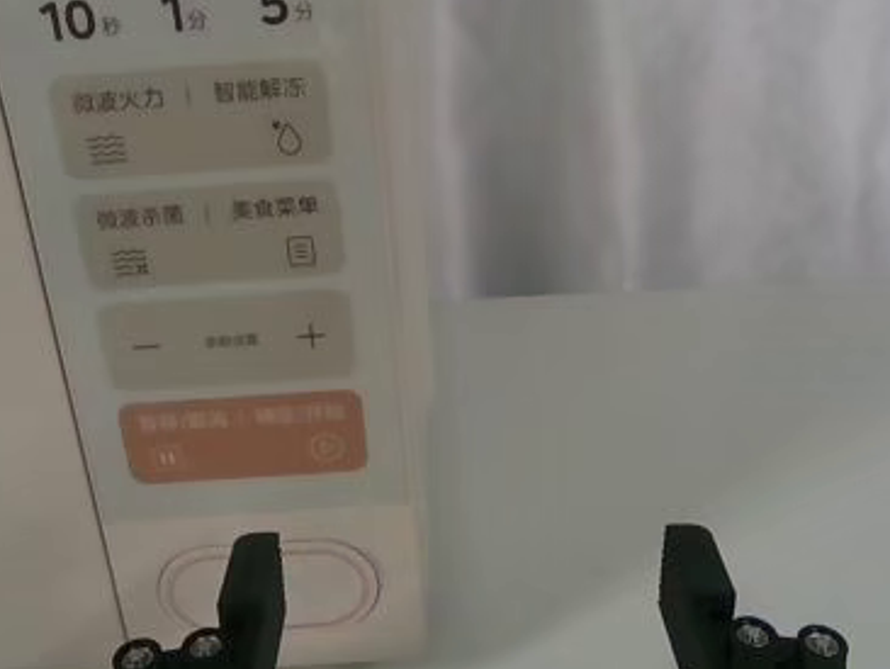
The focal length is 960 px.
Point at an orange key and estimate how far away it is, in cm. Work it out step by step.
Position in the image: (239, 434)
Edges: (124, 446), (366, 429)
Apparent size = √((366 - 124)² + (446 - 429)²) = 243 px
Physical size ≈ 6.0 cm
Depth = focal length × physical size / apparent size = 960 × 6.0 / 243 = 23.7 cm
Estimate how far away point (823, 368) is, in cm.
42.0
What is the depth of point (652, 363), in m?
0.43
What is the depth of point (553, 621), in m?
0.29
